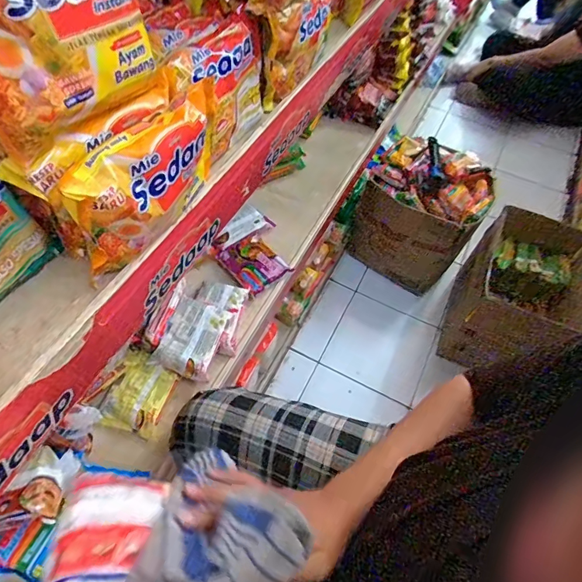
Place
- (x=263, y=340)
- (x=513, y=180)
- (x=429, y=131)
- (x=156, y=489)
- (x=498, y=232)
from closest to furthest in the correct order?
1. (x=156, y=489)
2. (x=263, y=340)
3. (x=498, y=232)
4. (x=513, y=180)
5. (x=429, y=131)

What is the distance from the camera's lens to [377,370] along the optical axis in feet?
4.36

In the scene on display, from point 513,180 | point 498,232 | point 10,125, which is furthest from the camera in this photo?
point 513,180

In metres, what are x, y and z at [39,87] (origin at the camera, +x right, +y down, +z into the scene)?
(-0.150, -0.121, 0.242)

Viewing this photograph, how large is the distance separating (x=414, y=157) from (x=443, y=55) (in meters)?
1.16

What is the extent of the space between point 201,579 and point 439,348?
4.000 ft

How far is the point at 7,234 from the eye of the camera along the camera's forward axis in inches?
11.71

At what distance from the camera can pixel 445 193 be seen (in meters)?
1.18

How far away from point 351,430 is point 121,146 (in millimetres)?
468

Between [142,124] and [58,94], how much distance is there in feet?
0.19

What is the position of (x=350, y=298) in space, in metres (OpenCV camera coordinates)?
(0.209, 0.028, 1.429)

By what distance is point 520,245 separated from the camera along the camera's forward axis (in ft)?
4.08

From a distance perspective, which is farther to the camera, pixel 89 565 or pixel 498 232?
pixel 498 232

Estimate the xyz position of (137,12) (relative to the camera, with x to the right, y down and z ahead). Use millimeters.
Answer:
(-105, -190, 276)

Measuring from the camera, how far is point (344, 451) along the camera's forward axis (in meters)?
0.54

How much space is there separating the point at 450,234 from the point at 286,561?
1.11 meters

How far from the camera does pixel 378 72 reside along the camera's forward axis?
3.486ft

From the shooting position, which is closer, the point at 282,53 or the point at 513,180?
the point at 282,53

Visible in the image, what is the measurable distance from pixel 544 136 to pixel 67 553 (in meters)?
2.32

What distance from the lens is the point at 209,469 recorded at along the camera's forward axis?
1.321ft

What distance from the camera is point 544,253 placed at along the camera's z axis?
123.9 cm

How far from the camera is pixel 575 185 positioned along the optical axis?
1.85 metres

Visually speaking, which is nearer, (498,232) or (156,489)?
(156,489)
